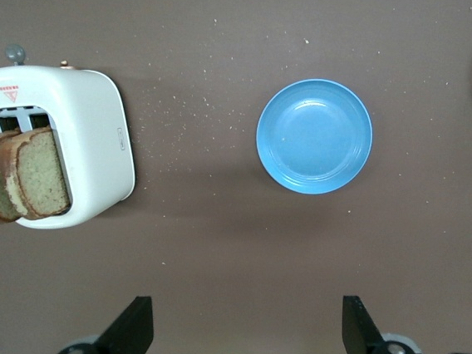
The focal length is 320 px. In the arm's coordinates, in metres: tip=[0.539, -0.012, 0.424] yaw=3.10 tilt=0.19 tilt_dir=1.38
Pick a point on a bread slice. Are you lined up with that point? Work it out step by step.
Bread slice: at (30, 164)
Where the gripper would land: (269, 150)
Gap right in the image ≈ -0.279 m
Gap up in the image ≈ 0.022 m (measured in the arm's xy plane; from this camera angle, the point appears below the landing spot)
Image right, in the arm's axes = (cos(yaw), sin(yaw)) = (cos(3.10), sin(3.10)) = (-0.999, 0.042)
Image up, in the arm's axes = (-sin(yaw), cos(yaw)) = (-0.042, -0.999)
Move = gap right · image right + gap up · image up = -0.279 · (-0.999, 0.042) + 0.022 · (-0.042, -0.999) = (0.278, -0.034) m
Goal = tip + move = (0.539, -0.012) + (0.278, -0.034) = (0.817, -0.046) m
Length of the move = √(0.278² + (-0.034)²) = 0.280 m
Lined up (within 0.02 m)? 0.280 ≥ 0.02, so no
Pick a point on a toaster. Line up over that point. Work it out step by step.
Toaster: at (75, 101)
Where the gripper would land: (269, 150)
Gap right in the image ≈ -0.256 m
Gap up in the image ≈ 0.092 m
Image right, in the arm's axes = (cos(yaw), sin(yaw)) = (cos(3.10), sin(3.10)) = (-0.999, 0.042)
Image up, in the arm's axes = (-sin(yaw), cos(yaw)) = (-0.042, -0.999)
Move = gap right · image right + gap up · image up = -0.256 · (-0.999, 0.042) + 0.092 · (-0.042, -0.999) = (0.252, -0.103) m
Goal = tip + move = (0.539, -0.012) + (0.252, -0.103) = (0.791, -0.115) m
Length of the move = √(0.252² + (-0.103)²) = 0.272 m
Lined up before moving (within 0.02 m)? 0.272 ≥ 0.02, so no
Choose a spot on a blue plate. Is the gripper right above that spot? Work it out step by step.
Blue plate: at (314, 133)
Where the gripper would land: (269, 150)
Gap right in the image ≈ 0.079 m
Gap up in the image ≈ 0.028 m
Image right, in the arm's axes = (cos(yaw), sin(yaw)) = (cos(3.10), sin(3.10)) = (-0.999, 0.042)
Image up, in the arm's axes = (-sin(yaw), cos(yaw)) = (-0.042, -0.999)
Move = gap right · image right + gap up · image up = 0.079 · (-0.999, 0.042) + 0.028 · (-0.042, -0.999) = (-0.080, -0.025) m
Goal = tip + move = (0.539, -0.012) + (-0.080, -0.025) = (0.459, -0.037) m
Length of the move = √((-0.080)² + (-0.025)²) = 0.084 m
Lined up (within 0.02 m)? 0.084 ≥ 0.02, so no
